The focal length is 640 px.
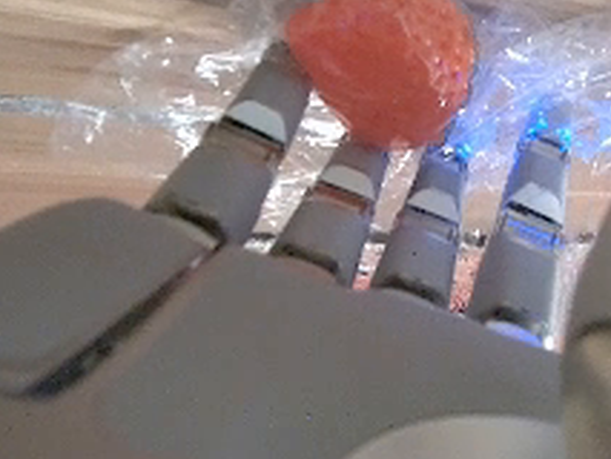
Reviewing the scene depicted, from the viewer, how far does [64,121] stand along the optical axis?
0.871 ft

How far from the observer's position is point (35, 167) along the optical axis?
334mm

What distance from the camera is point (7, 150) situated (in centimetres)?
30.8

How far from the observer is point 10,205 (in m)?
0.411

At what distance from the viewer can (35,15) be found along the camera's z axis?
0.187 m
